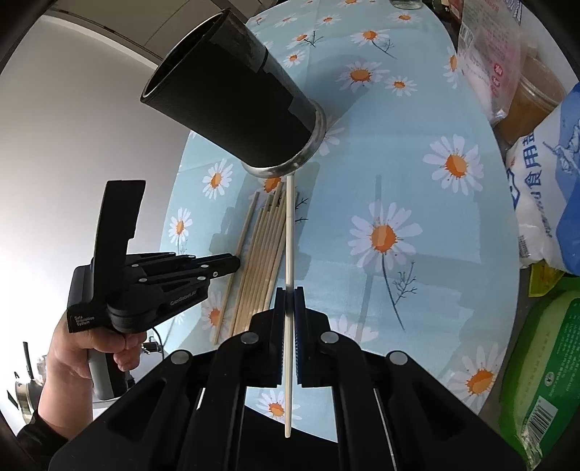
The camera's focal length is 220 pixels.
Q1. Can you tell how far the spot at (327, 292) is from the camera? I need it in centimeters.
A1. About 19.2 cm

Q2. The spot at (162, 140) from the spot at (220, 338), distance? I need it in centimeters.
A2. About 150.5 cm

Q3. depth of the spot at (220, 338)
I need it in centimeters.
A3. About 24.7 cm

Q4. Need depth of the spot at (131, 169) from the camera. I need it in centimeters.
A4. About 108.6 cm

Q5. How far from the camera would you say the spot at (238, 254) is? I need it in centimeters.
A5. About 25.0 cm

Q6. How much deeper does the spot at (162, 140) sit in the image than the spot at (173, 297)? I need it in centimeters.
A6. About 110.2 cm

